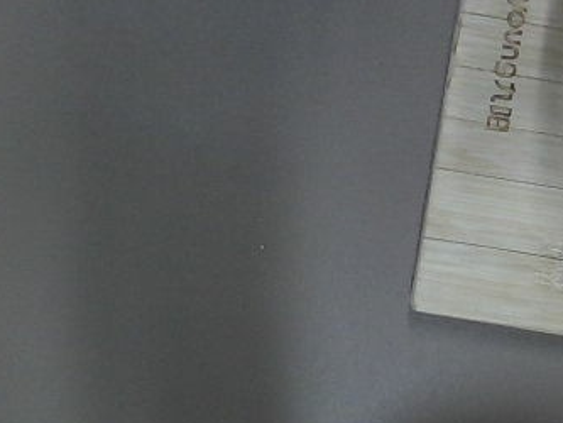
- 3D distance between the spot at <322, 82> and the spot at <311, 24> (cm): 2.6
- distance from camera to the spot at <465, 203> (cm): 33.4
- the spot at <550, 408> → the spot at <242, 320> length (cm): 14.8
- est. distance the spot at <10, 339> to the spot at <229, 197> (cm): 12.0
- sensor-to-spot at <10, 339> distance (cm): 37.7
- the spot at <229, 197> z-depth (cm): 36.1
